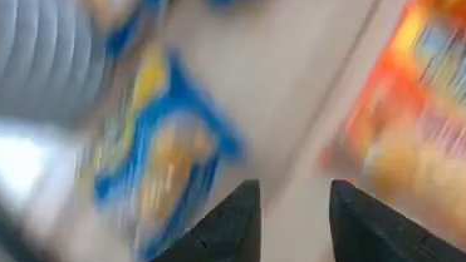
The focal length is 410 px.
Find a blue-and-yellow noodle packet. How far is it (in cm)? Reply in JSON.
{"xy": [163, 143], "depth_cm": 29.7}
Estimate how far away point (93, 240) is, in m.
0.347
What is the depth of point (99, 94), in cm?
36.8
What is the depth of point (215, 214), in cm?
8.3
